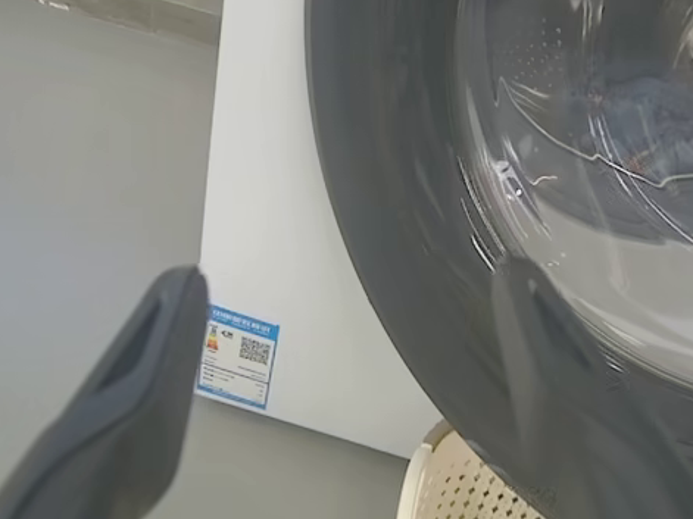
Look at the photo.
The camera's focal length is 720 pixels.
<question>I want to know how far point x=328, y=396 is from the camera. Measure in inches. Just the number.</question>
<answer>24.5</answer>
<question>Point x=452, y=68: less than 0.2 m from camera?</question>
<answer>no</answer>
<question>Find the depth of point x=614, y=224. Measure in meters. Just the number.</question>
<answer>0.485</answer>
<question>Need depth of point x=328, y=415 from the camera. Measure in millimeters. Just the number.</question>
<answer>638</answer>
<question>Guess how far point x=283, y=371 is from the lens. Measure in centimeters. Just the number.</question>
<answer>61.7</answer>
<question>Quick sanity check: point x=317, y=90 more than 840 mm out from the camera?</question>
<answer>no</answer>
